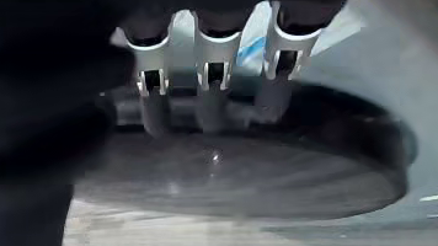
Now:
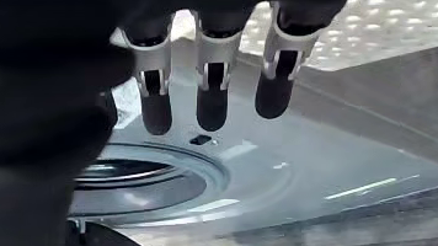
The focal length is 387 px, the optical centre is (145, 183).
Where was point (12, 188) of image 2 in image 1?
on the gripper
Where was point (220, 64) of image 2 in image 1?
on the gripper
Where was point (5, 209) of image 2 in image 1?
on the gripper
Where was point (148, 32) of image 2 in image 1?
on the gripper
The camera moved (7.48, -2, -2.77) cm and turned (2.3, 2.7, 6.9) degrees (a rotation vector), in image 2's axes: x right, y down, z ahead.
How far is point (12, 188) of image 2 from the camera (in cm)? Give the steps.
Match in image 1: it moves with the camera, so can't triangulate
Depth ≈ 6.1 cm
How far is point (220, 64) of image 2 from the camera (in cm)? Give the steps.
Match in image 1: it moves with the camera, so can't triangulate
Depth ≈ 14.8 cm
